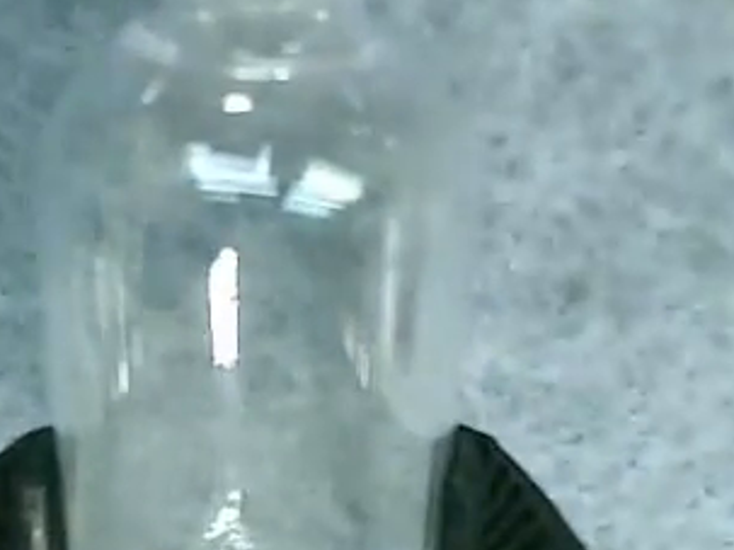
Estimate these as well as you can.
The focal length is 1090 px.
1. Q: distance between the spot at pixel column 367, row 493 and the topless bottle at pixel column 248, row 294?
0.029 m.
2. For this image, determine the depth of the topless bottle at pixel column 248, row 294.
0.119 m.
3. Find the depth of the spot at pixel column 568, row 156.
0.121 m.
4. Tell me how far into the scene the spot at pixel column 221, row 180 sits, measured from the camera.
0.114 m.
5. The spot at pixel column 536, row 466 vs the spot at pixel column 248, row 132: is the first one nearer the camera? Reply YES or NO.
NO.
6. Depth reading at the spot at pixel column 381, row 333?
0.122 m.
7. Depth of the spot at pixel column 400, row 207 from the viewer?
0.117 m.
8. depth of the spot at pixel column 367, row 493
0.131 m.
